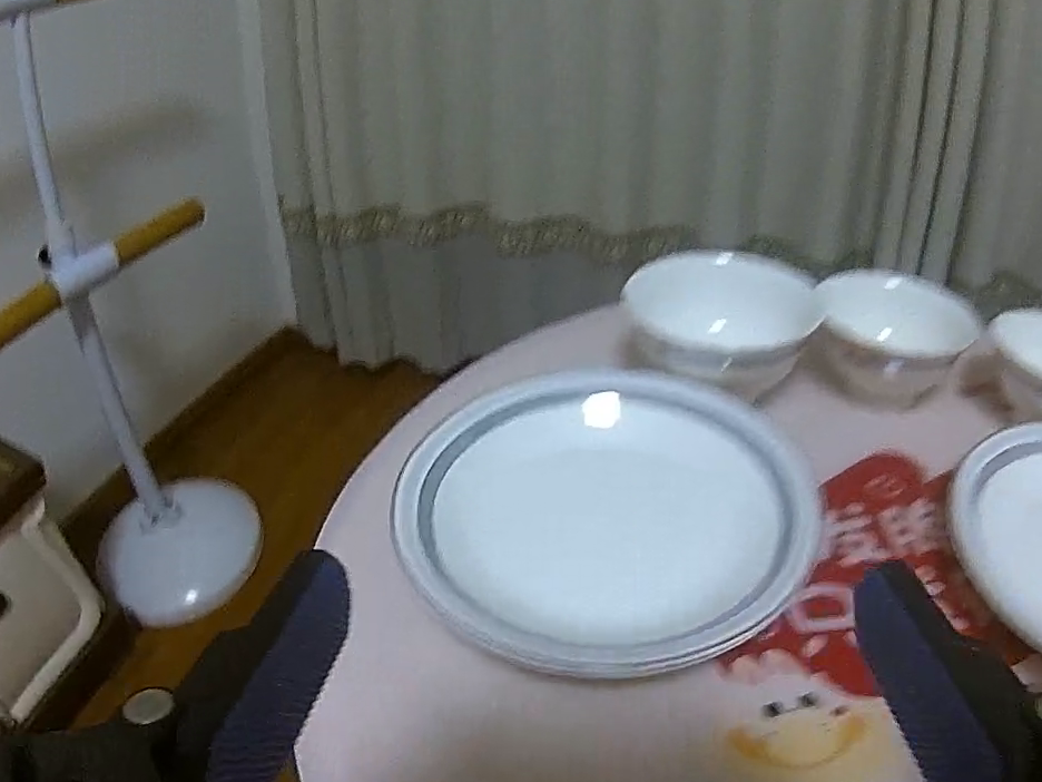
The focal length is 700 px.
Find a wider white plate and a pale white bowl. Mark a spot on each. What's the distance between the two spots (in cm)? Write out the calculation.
Wider white plate: pixel (587, 523), depth ≈ 35.8 cm
Pale white bowl: pixel (896, 352), depth ≈ 39.0 cm
Difference in the image plane ≈ 20.6 cm
Depth difference = 39.0 − 35.8 = 3.2 cm
Total distance = √(difference in the image plane² + depth difference²) = √(20.6² + 3.2²) = 20.8 cm
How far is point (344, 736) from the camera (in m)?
0.254
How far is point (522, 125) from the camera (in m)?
1.300
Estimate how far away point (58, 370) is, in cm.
107.7
